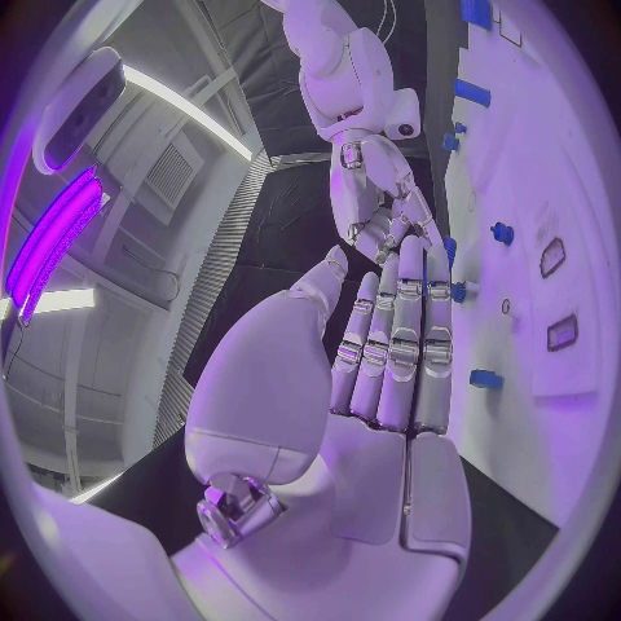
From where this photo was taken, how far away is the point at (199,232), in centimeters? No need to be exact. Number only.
162

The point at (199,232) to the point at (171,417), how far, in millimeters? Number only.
1526

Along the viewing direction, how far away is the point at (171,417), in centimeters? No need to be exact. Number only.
121

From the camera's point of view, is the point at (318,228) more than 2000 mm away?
no

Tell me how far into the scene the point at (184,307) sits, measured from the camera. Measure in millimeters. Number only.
1442

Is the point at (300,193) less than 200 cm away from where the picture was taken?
yes

